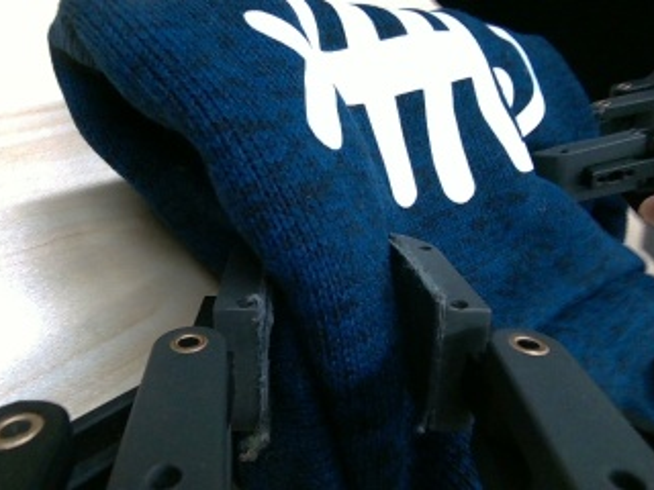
1. Range to the blue knit at (340, 307)?
Options: 4.0 centimeters | 8.2 centimeters
8.2 centimeters
2. Give the depth of pixel (215, 368) relative to the camera.
Options: 6.4 centimeters | 12.9 centimeters
6.4 centimeters
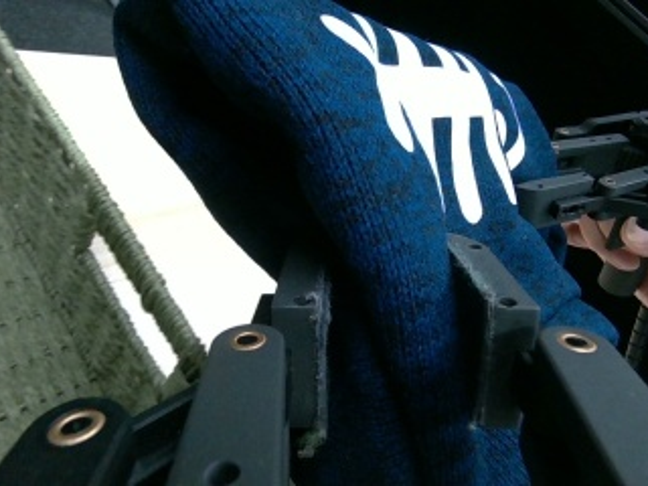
3. Range to pixel (112, 136)?
Options: 39.3 centimeters | 24.3 centimeters | 63.4 centimeters
39.3 centimeters
4. Give the depth of pixel (167, 274) relative to the camera.
Options: 33.4 centimeters | 70.1 centimeters
33.4 centimeters
